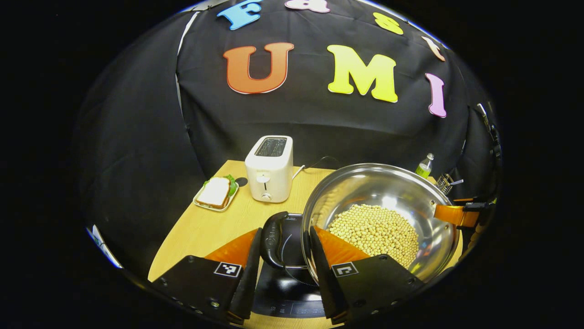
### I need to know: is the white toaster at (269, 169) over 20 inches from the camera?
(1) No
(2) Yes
(1) No

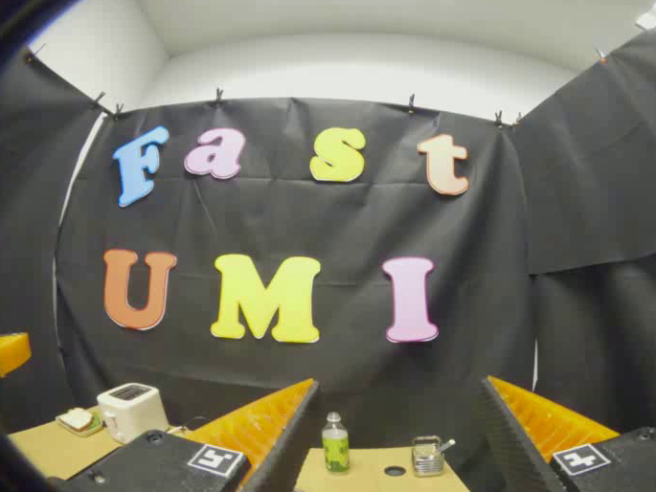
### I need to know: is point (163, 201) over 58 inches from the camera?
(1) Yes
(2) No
(2) No

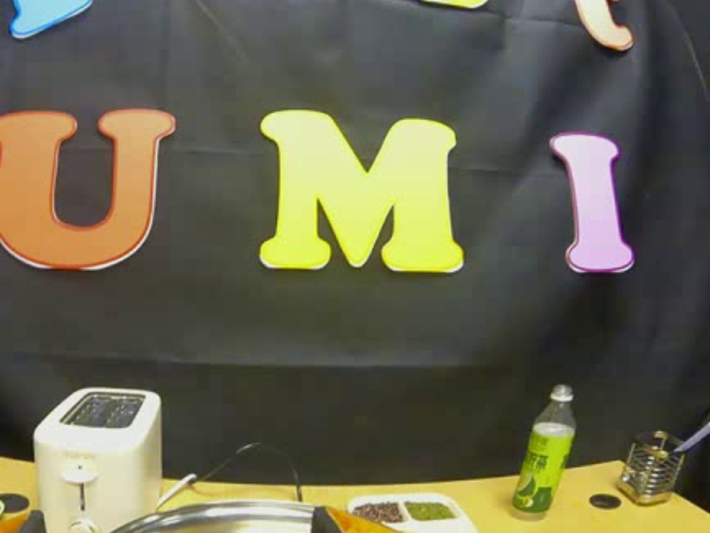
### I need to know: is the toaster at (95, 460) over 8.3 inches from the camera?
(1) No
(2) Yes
(2) Yes

